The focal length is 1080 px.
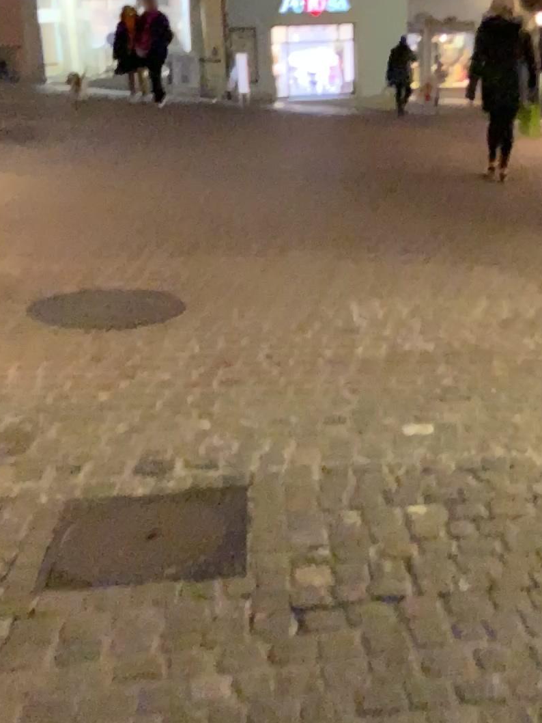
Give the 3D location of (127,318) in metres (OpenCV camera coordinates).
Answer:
(-0.64, -0.19, 4.92)

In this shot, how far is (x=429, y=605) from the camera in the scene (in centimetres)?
240

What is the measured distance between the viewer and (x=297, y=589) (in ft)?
8.25

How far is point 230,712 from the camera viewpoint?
2.06 meters

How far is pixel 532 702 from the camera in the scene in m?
2.01

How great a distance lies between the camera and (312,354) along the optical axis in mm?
4399

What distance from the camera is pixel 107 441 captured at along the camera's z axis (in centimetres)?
354

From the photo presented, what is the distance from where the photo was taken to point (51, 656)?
2.33 meters

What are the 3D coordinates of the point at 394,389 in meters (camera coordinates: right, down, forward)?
(0.45, 0.10, 3.92)

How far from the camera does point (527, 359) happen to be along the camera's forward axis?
4.24 m

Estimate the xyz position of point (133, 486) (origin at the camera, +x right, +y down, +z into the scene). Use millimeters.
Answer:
(-402, 368, 3167)

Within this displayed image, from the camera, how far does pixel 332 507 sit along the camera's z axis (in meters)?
2.93
